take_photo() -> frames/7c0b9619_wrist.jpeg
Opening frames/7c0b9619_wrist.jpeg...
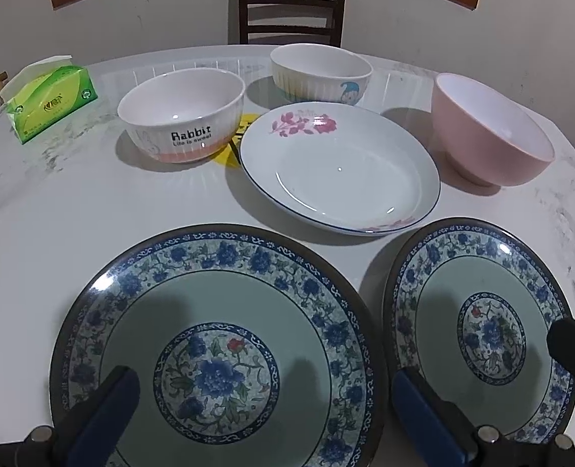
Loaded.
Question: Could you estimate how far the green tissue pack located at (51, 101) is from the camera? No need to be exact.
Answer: 316 millimetres

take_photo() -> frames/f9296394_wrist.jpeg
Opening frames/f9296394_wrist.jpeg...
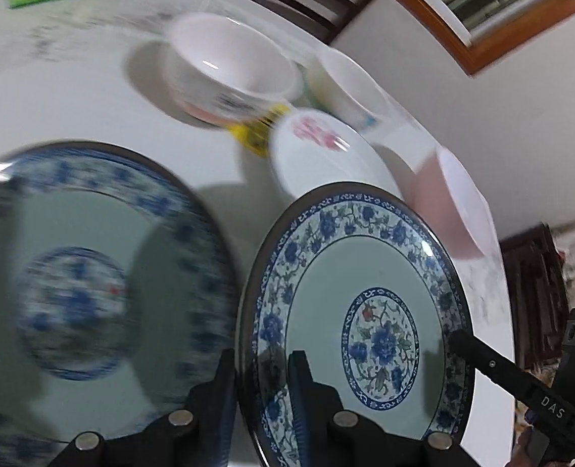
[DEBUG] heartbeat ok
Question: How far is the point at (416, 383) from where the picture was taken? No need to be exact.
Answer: 177 millimetres

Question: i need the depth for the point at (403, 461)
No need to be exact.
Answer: 59 millimetres

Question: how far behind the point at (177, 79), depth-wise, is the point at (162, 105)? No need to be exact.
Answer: 38 millimetres

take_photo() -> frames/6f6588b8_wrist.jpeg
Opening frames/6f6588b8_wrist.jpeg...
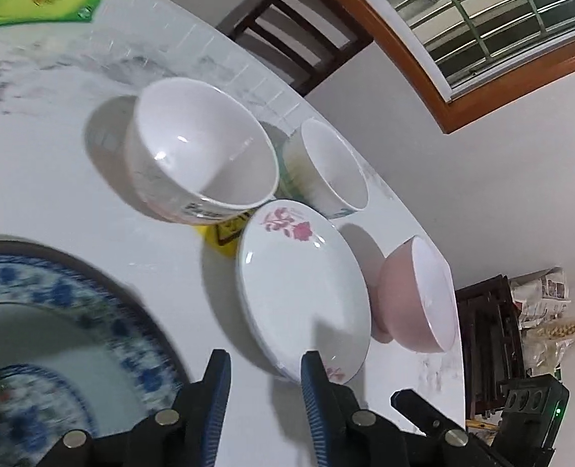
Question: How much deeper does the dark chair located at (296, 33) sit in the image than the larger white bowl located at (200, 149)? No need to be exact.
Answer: 610 millimetres

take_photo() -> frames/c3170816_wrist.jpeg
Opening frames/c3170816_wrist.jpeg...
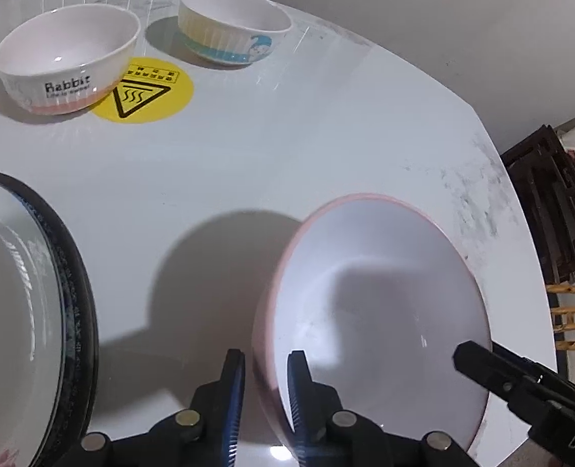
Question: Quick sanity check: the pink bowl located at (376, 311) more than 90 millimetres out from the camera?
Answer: Yes

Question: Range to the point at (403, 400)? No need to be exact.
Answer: 169 millimetres

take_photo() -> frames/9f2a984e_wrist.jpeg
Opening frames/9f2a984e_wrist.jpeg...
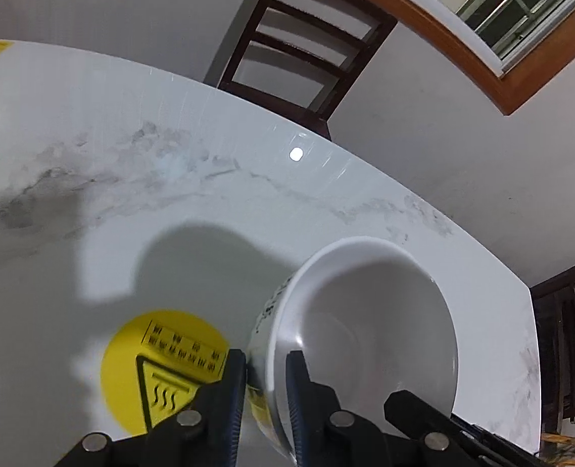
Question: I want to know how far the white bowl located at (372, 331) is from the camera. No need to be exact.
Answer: 171 millimetres

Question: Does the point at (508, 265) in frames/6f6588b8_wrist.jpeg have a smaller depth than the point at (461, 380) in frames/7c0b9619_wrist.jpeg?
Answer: No

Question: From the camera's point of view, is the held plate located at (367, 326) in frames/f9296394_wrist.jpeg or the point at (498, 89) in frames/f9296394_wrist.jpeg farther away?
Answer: The point at (498, 89) in frames/f9296394_wrist.jpeg

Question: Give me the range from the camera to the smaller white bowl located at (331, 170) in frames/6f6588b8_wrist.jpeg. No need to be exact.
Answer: 383 millimetres

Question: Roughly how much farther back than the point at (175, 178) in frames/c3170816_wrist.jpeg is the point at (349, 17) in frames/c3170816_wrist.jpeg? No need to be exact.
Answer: 757 millimetres

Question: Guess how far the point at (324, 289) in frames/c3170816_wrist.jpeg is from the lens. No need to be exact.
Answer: 189 millimetres

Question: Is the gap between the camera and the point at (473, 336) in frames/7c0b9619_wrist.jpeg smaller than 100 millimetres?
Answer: No

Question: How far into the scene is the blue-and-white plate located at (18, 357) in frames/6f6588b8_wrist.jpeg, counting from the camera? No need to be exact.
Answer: 101 millimetres

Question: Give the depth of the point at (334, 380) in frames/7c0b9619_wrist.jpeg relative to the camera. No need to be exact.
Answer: 160 millimetres

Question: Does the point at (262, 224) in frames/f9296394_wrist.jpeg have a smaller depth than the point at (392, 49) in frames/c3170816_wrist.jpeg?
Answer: Yes

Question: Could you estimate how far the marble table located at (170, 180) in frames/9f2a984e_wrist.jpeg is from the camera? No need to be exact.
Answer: 262 millimetres

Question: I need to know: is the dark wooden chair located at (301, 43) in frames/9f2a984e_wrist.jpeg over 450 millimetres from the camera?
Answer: Yes

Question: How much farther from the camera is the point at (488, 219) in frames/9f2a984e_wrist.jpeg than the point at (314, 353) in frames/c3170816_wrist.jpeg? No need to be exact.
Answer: 1067 millimetres

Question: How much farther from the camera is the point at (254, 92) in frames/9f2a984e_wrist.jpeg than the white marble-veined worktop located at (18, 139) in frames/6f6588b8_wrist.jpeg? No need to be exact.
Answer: 728 millimetres

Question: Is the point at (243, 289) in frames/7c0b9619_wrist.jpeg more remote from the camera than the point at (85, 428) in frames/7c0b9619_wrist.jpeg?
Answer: Yes

